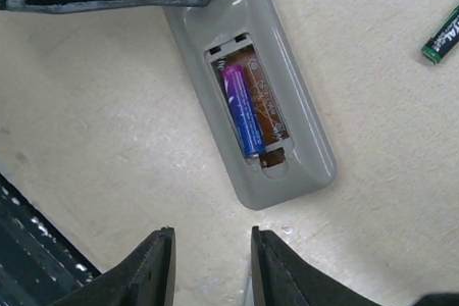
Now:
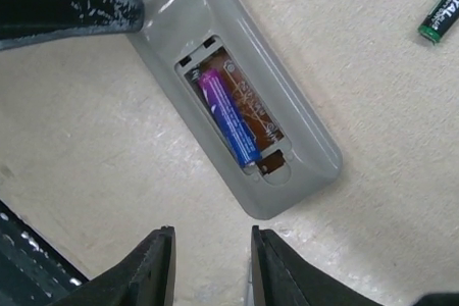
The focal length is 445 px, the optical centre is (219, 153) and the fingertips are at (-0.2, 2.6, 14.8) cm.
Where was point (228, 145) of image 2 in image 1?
[238, 134]
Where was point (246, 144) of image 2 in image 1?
[254, 136]
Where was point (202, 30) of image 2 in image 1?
[236, 25]
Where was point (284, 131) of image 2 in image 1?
[289, 132]
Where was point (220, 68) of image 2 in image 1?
[244, 65]
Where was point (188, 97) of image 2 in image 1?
[210, 84]
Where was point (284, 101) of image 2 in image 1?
[295, 103]
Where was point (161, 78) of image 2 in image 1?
[189, 62]
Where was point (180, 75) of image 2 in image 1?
[207, 62]
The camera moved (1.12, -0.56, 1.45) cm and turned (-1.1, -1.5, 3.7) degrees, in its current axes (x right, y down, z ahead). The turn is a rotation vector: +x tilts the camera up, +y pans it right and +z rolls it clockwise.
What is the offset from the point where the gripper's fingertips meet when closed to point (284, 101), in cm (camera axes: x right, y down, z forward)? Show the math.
In image 1: (295, 103)
Lens distortion: small
Corrected for the turn = (295, 103) rotated by (1.1, 1.5, -3.7) degrees = (304, 89)
Shift in x = 304 - 284 = 20 px
Pixels from centre = 304 - 219 = 85 px
Depth = (focal length * move right - pixels from centre * move ahead) / shift = (445 * 1.12 - 85 * 1.45) / 20 = (498.4 - 123.25) / 20 = 375.15 / 20 = 18.8 cm
Right of the camera = (x - centre x) * depth / focal length = (284 - 219) * 18.8 / 445 = 2.7 cm
Down from the camera = (y - centre y) * depth / focal length = (101 - 153) * 18.8 / 445 = -2.2 cm
Offset = (right, down, depth) - fingertips = (2.7, -2.2, 18.8) - (-0.2, 2.6, 14.8) = (2.9, -4.8, 4.0) cm
Is that point where the fingertips would close? no
